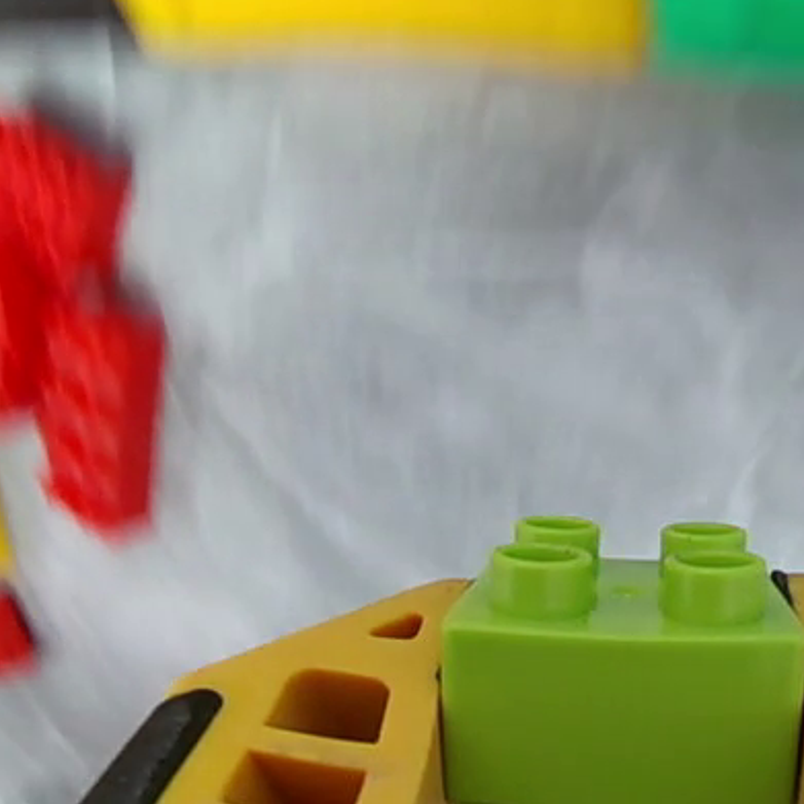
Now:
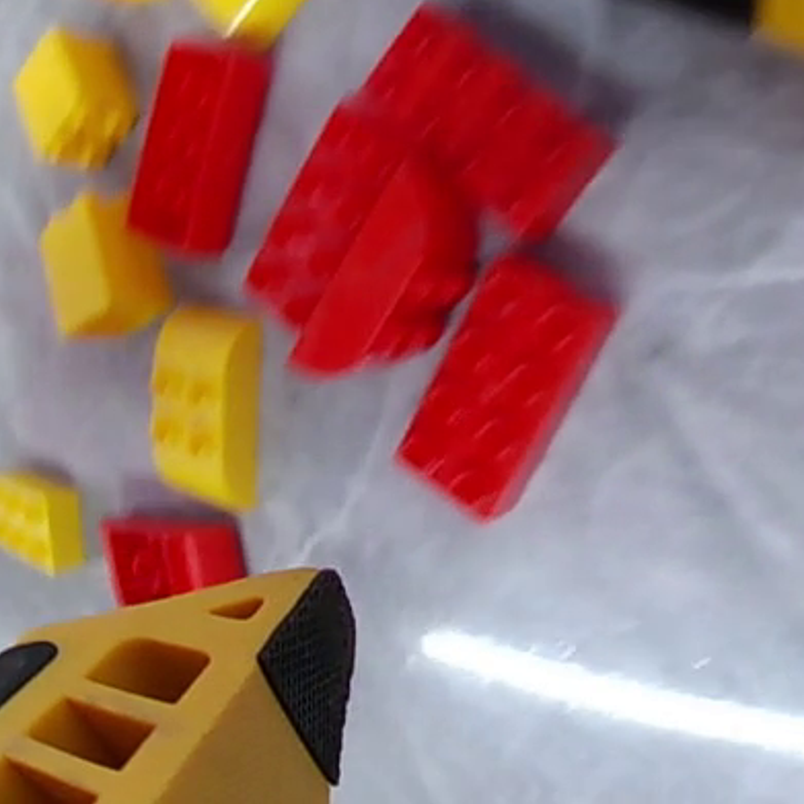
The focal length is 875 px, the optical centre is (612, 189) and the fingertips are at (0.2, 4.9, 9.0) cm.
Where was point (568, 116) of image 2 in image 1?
[101, 170]
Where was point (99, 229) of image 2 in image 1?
out of view
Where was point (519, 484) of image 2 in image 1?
[131, 505]
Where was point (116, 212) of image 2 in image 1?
out of view
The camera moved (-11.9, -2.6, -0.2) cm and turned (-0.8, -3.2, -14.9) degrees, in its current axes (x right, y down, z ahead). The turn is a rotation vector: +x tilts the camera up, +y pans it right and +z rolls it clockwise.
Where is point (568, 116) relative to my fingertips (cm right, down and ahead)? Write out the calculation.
Same point in image 1: (101, 170)
Lens distortion: too large to triangulate
Depth: about 21.3 cm
Right of the camera = (x - centre x) * depth / focal length = (568 - 612) * 21.3 / 875 = -1.1 cm
Down from the camera = (y - centre y) * depth / focal length = (116 - 189) * 21.3 / 875 = -1.8 cm
From the fingertips = (right, down, depth) - fingertips = (-1.1, -1.8, 21.3) - (0.2, 4.9, 9.0) = (-1.3, -6.7, 12.3) cm
Is that point where the fingertips would close? no
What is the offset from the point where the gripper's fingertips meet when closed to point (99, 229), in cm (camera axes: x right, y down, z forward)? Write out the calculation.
Same point in image 1: out of view, so can't triangulate
Depth: about 24.6 cm
Right of the camera: about -16.7 cm
Down from the camera: about 1.3 cm
From the fingertips = (right, down, depth) - fingertips = (-16.7, 1.3, 24.6) - (0.2, 4.9, 9.0) = (-16.9, -3.6, 15.6) cm
Is that point where the fingertips would close? no
